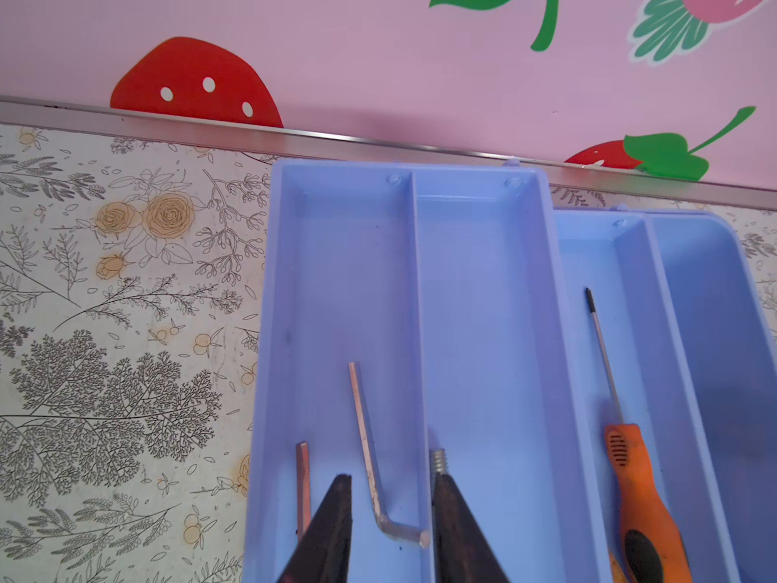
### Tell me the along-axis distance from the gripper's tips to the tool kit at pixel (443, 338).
65 mm along the approach axis.

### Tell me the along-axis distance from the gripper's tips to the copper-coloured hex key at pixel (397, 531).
15 mm along the approach axis.

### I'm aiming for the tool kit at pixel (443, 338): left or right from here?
Should be right.

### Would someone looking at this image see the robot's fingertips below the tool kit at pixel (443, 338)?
Yes.

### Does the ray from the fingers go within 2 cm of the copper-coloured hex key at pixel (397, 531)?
no

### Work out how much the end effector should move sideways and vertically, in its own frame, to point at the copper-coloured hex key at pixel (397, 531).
It's 2 mm right and 42 mm down in the gripper's frame.

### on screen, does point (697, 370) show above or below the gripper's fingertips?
In the photo, point (697, 370) is above the gripper's fingertips.

